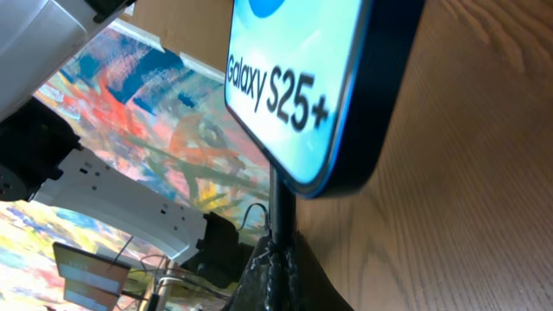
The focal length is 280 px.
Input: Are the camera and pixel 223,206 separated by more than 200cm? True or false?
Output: False.
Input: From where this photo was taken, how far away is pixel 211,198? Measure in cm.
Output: About 131.4cm.
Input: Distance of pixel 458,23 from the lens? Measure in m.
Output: About 0.341m.
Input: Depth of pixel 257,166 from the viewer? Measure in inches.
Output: About 44.8in.
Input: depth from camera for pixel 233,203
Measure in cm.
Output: About 132.2cm.
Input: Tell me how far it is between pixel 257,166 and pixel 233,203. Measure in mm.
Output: About 289mm.
